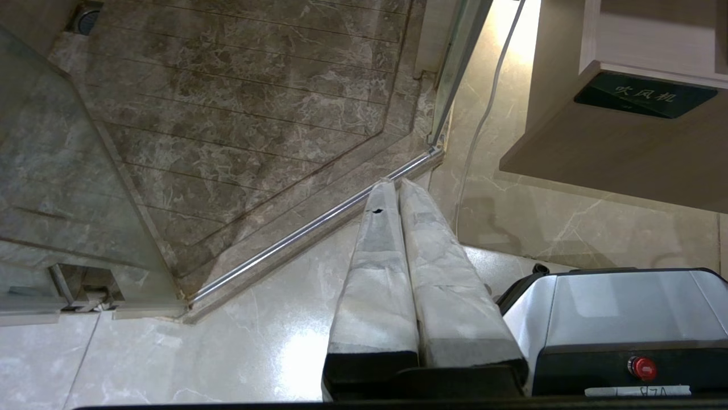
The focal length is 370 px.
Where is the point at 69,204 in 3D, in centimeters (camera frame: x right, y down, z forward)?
(-39.1, -0.7, 48.8)

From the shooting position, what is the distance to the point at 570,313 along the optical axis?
43.3 centimetres

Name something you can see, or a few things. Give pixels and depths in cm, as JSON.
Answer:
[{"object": "dark label", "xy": [645, 94], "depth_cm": 30.6}]

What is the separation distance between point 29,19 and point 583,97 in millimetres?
989

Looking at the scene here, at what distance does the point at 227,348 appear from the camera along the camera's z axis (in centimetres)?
63.1

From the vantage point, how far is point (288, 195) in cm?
68.9

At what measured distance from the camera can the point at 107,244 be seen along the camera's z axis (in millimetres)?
505

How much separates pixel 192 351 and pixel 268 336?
0.131 metres

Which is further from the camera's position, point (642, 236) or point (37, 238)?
point (642, 236)

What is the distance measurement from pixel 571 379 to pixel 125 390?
67.4cm

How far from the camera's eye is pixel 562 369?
41.8 centimetres

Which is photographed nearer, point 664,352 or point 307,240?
point 664,352

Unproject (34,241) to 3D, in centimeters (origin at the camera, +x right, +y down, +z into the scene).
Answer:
(-35.6, 3.5, 39.8)

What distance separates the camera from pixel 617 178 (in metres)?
0.477

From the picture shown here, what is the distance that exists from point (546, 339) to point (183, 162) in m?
0.666

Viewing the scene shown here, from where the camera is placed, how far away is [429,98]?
0.727 m

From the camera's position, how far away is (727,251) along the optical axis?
26.90 inches
